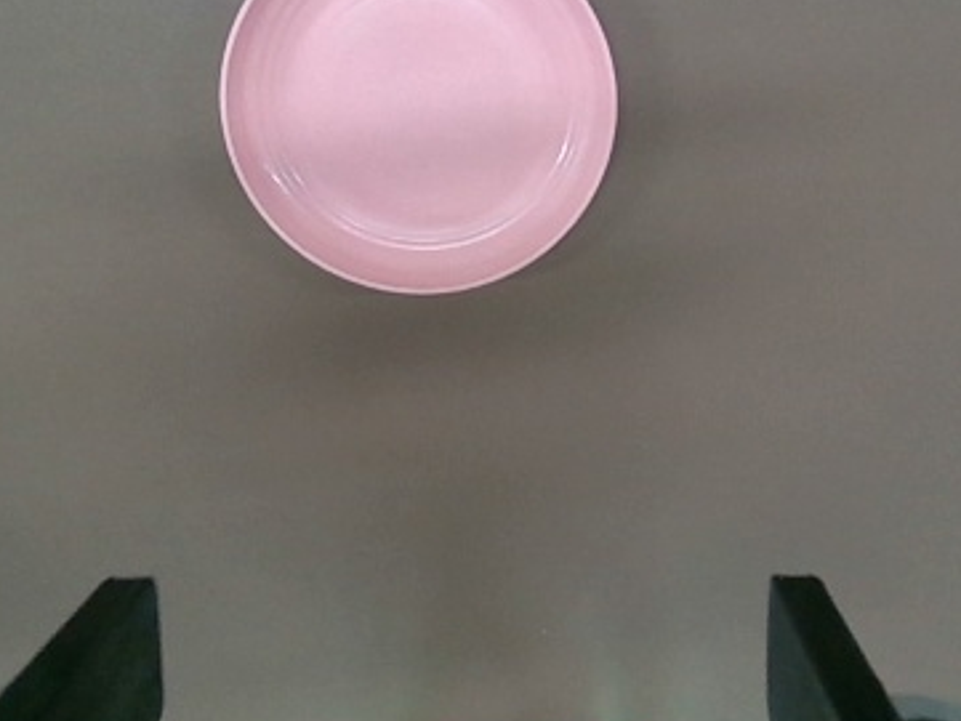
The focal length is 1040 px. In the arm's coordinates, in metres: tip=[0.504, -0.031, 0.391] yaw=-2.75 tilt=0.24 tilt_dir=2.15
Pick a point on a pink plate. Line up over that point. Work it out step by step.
Pink plate: at (421, 97)
Going straight down, the gripper lands at: (476, 87)
Offset right in the picture ≈ -0.028 m
Offset up in the picture ≈ -0.005 m
Picture right, in the arm's axes = (cos(yaw), sin(yaw)) = (cos(-2.75), sin(-2.75)) = (-0.924, -0.382)
Picture up, in the arm's axes = (-sin(yaw), cos(yaw)) = (0.382, -0.924)
Move = offset right × picture right + offset up × picture up = -0.028 × (-0.924, -0.382) + (-0.005) × (0.382, -0.924) = (0.024, 0.015) m
New position = tip + move = (0.504, -0.031) + (0.024, 0.015) = (0.528, -0.016) m
Length of the move = √(0.024² + 0.015²) = 0.028 m
Lined up already (within 0.02 m)? 0.028 ≥ 0.02, so no
